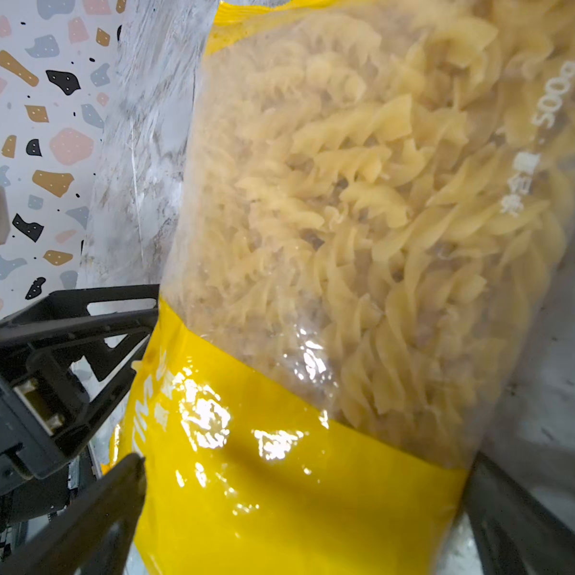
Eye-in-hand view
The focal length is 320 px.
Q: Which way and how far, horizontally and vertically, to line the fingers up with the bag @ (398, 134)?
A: Right 26 millimeters and up 83 millimeters
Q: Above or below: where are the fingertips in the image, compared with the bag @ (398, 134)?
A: Below
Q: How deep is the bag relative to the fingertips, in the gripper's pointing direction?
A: ~30 millimeters
